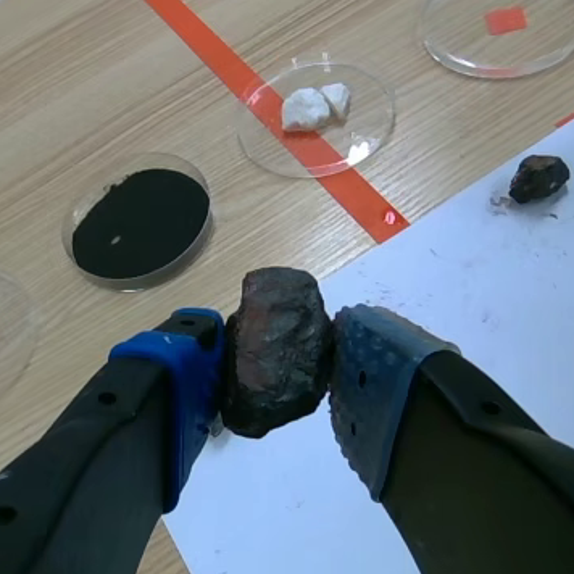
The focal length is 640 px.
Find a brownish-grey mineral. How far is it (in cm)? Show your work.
Location: (282, 331)
Endpoints: (274, 427), (285, 268)
Apparent size = sqrt((285 - 274)^2 + (427 - 268)^2) = 159 px
Physical size: about 3.7 cm
Depth = focal length * physical size / apparent size = 640 * 3.7 / 159 = 14.9 cm
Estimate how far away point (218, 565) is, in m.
0.268
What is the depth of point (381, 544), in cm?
25.7
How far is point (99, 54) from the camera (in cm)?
44.9
